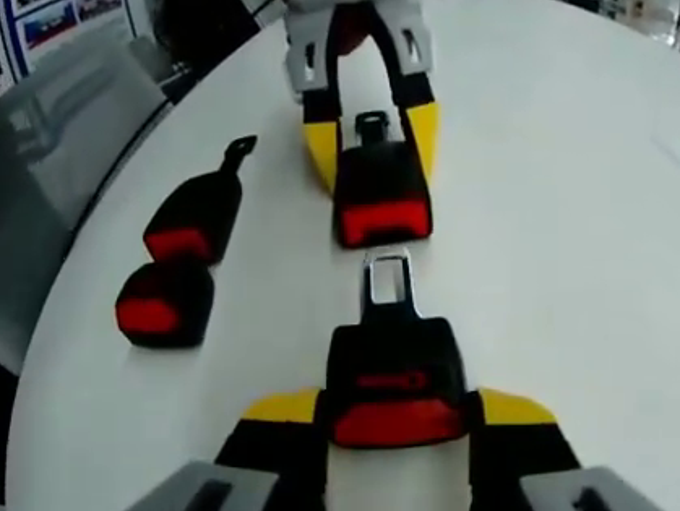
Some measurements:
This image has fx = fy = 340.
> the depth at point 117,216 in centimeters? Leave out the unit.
27.0
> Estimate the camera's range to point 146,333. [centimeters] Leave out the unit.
15.0
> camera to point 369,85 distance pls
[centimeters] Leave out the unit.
34.7
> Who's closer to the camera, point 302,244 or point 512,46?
point 302,244
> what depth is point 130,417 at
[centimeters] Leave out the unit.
14.1
